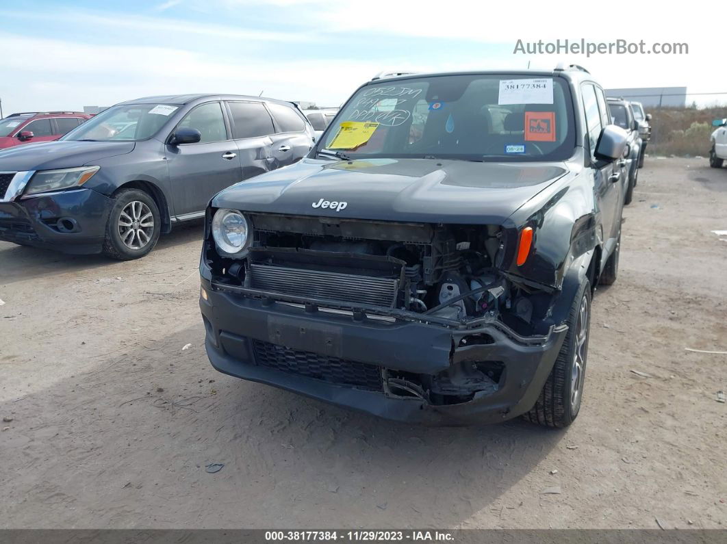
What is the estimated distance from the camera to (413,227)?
2635 millimetres

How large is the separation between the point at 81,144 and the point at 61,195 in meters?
1.06

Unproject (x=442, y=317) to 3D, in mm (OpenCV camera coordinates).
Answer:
(332, 190, 2555)

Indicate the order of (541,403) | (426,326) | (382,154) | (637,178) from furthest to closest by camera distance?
(637,178)
(382,154)
(541,403)
(426,326)

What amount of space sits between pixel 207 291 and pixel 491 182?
1514 mm

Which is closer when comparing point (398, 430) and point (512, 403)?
point (512, 403)

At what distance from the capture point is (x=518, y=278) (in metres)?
2.57

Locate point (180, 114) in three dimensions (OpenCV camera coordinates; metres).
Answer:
(-2.21, -1.90, 7.35)

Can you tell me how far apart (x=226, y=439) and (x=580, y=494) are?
68.4 inches

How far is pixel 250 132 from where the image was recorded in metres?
8.17

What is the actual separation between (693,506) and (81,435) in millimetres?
2964

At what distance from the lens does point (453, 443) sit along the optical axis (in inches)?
123

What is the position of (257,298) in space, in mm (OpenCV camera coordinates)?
(-510, 128, 2920)

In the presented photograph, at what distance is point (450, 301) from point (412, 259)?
34 cm

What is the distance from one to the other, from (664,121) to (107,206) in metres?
26.4

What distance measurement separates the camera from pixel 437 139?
381 centimetres

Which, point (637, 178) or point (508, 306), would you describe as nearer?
point (508, 306)

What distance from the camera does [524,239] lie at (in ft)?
8.25

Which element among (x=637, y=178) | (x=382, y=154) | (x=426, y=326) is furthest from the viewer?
(x=637, y=178)

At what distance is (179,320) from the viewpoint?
191 inches

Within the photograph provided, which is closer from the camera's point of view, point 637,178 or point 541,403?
point 541,403

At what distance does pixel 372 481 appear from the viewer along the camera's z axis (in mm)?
2814

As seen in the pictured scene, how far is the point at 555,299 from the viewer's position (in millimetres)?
2727
